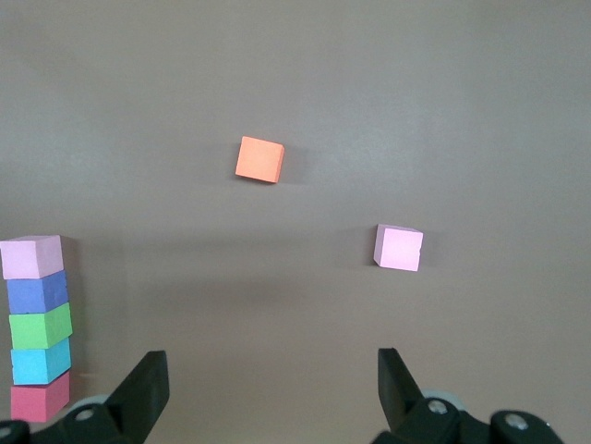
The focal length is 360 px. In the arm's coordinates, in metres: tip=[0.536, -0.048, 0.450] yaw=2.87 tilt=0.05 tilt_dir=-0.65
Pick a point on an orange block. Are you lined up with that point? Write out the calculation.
Orange block: pixel (260, 160)
Where the gripper would land: (301, 232)
Error right in the image ≈ -0.059 m
Error up in the image ≈ 0.119 m
Image right, in the arm's axes = (cos(yaw), sin(yaw)) = (cos(2.87), sin(2.87)) = (-0.963, 0.268)
Image up, in the arm's axes = (-sin(yaw), cos(yaw)) = (-0.268, -0.963)
Move = error right × image right + error up × image up = -0.059 × (-0.963, 0.268) + 0.119 × (-0.268, -0.963) = (0.025, -0.130) m
Target = tip + move = (0.536, -0.048) + (0.025, -0.130) = (0.561, -0.178) m
Length of the move = √(0.025² + (-0.130)²) = 0.132 m
Lined up (within 0.02 m)? 0.132 ≥ 0.02, so no
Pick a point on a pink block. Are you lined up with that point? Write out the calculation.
Pink block: pixel (398, 247)
Where the gripper would land: (301, 232)
Error right in the image ≈ 0.151 m
Error up in the image ≈ -0.018 m
Image right, in the arm's axes = (cos(yaw), sin(yaw)) = (cos(2.87), sin(2.87)) = (-0.963, 0.268)
Image up, in the arm's axes = (-sin(yaw), cos(yaw)) = (-0.268, -0.963)
Move = error right × image right + error up × image up = 0.151 × (-0.963, 0.268) + (-0.018) × (-0.268, -0.963) = (-0.141, 0.058) m
Target = tip + move = (0.536, -0.048) + (-0.141, 0.058) = (0.395, 0.010) m
Length of the move = √((-0.141)² + 0.058²) = 0.152 m
Lined up (within 0.02 m)? 0.152 ≥ 0.02, so no
